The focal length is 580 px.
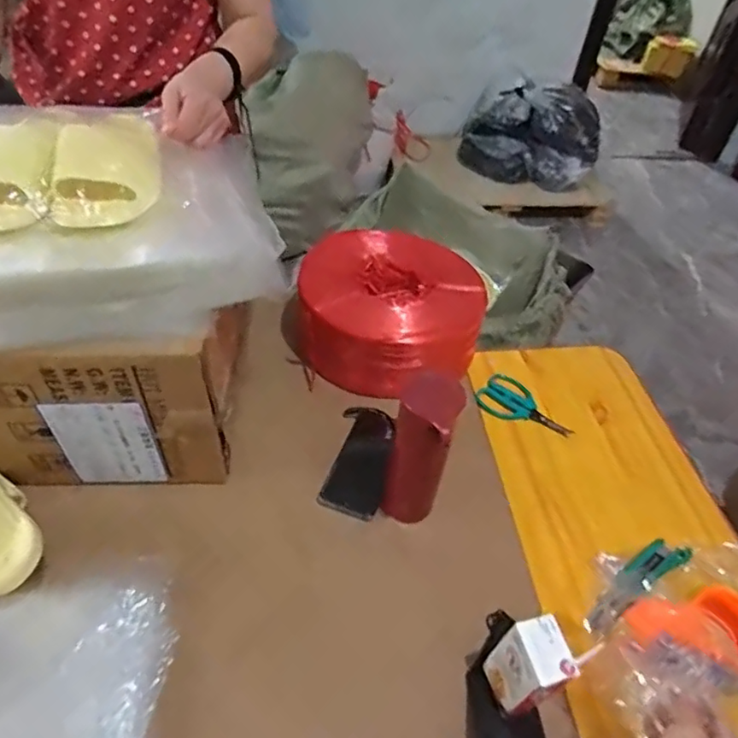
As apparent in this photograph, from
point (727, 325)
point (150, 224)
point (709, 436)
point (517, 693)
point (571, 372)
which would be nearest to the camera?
point (517, 693)

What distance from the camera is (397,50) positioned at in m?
2.06

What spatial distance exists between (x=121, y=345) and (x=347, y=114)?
5.163 ft

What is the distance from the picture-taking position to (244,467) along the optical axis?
0.77 meters

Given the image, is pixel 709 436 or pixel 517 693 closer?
pixel 517 693

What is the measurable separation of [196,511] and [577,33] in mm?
2104

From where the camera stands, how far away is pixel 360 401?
0.84 m

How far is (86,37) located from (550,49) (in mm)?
1747

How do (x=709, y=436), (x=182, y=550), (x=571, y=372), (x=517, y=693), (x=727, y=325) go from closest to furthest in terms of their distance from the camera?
(x=517, y=693)
(x=182, y=550)
(x=571, y=372)
(x=709, y=436)
(x=727, y=325)

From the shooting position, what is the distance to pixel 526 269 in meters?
1.19

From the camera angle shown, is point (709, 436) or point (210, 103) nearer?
point (210, 103)

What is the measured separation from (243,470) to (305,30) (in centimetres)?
173.6

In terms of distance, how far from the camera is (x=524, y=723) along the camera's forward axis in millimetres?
561

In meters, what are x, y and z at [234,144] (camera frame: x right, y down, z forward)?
(-0.197, -0.329, 0.854)

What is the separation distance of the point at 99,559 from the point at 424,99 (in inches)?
79.88

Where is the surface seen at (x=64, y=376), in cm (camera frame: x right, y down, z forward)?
(-30.6, 0.7, 58.4)

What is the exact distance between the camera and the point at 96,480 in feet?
2.36

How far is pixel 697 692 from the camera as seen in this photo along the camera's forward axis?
48.3 centimetres

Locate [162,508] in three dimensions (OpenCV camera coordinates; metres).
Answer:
(-0.252, 0.171, 0.712)

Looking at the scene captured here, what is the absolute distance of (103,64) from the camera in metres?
0.85

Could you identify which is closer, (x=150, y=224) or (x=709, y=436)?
(x=150, y=224)

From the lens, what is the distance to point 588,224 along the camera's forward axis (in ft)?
7.04

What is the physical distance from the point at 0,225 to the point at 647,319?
1.70 metres
